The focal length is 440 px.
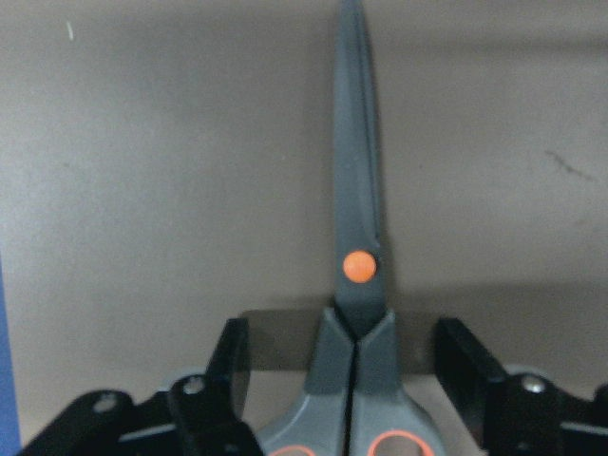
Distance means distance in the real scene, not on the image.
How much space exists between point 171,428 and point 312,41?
0.114 meters

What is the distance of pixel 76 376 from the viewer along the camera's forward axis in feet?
0.506

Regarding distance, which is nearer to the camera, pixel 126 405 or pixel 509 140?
pixel 126 405

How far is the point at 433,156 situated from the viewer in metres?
0.137

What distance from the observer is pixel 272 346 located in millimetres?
149

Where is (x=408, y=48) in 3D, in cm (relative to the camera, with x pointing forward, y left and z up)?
(13.4, -3.1, 5.4)

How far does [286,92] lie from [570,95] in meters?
0.086

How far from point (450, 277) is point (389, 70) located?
6.8 cm

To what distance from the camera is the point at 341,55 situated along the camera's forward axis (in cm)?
13.2

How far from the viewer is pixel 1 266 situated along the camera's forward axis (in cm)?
15.1

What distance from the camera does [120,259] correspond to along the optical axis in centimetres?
14.8

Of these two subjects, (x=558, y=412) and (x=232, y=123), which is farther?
(x=232, y=123)

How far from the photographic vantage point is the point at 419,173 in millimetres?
138

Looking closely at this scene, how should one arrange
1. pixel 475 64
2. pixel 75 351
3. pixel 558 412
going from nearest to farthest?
pixel 558 412
pixel 475 64
pixel 75 351

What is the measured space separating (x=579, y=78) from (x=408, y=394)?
11.0 centimetres

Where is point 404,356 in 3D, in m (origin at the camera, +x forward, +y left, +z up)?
(0.146, -0.032, -0.043)

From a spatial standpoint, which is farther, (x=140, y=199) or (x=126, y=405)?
(x=140, y=199)

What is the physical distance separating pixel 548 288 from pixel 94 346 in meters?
0.153

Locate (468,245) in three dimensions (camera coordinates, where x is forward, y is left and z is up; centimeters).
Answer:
(14.0, -5.1, -0.6)

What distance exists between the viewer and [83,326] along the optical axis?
0.499 ft

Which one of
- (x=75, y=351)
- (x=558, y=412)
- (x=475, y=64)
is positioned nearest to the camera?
(x=558, y=412)

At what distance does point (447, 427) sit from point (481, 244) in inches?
2.51

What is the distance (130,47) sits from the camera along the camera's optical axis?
5.53 inches
